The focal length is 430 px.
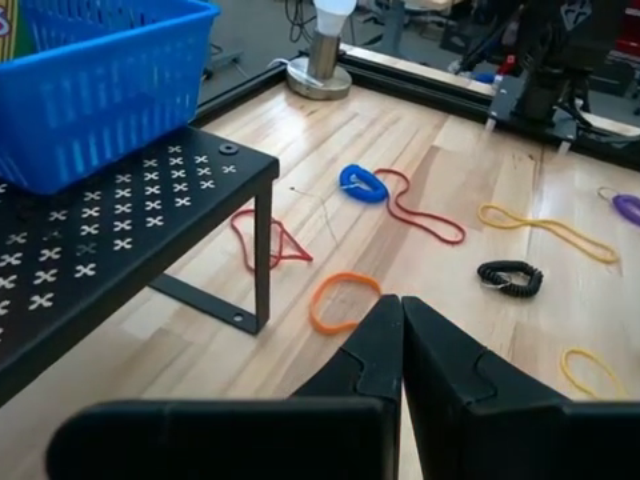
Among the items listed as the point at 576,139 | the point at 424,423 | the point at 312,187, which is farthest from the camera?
the point at 576,139

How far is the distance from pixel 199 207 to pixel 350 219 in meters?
0.242

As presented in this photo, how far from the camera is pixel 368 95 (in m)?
0.655

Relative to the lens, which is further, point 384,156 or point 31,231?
point 384,156

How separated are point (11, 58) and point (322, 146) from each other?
323 mm

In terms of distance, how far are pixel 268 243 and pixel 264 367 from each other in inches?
3.40

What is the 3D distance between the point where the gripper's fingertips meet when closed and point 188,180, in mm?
130

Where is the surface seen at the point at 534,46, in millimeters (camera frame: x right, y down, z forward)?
(284, -258, 546)

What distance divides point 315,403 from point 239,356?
0.873ft

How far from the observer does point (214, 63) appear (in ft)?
9.268

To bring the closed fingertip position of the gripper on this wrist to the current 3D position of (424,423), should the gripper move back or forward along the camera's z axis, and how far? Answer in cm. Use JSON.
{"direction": "back", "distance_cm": 3.0}

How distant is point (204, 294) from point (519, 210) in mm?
336

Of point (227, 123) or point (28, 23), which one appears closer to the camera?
point (28, 23)

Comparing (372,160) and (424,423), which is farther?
(372,160)

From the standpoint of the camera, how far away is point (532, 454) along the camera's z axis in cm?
3.8

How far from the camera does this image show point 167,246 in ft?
0.553

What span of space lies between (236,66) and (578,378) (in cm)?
301.4

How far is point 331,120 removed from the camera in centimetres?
57.3

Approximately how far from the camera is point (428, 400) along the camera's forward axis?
75 millimetres

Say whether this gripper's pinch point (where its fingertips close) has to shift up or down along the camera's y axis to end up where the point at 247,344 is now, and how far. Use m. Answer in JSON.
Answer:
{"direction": "down", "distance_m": 0.051}

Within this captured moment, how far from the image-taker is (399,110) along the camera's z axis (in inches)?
24.49

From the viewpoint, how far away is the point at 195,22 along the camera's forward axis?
0.638 feet

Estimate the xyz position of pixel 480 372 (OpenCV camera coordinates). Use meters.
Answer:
(0.025, 0.020, 0.064)

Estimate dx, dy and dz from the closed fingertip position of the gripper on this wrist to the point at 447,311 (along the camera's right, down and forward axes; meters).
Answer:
(0.080, 0.036, 0.225)

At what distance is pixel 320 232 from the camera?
0.394m

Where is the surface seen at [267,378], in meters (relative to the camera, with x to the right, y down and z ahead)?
(-0.033, 0.088, 0.279)

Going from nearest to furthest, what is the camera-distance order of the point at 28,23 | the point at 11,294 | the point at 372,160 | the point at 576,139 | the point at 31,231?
the point at 11,294 < the point at 31,231 < the point at 28,23 < the point at 372,160 < the point at 576,139
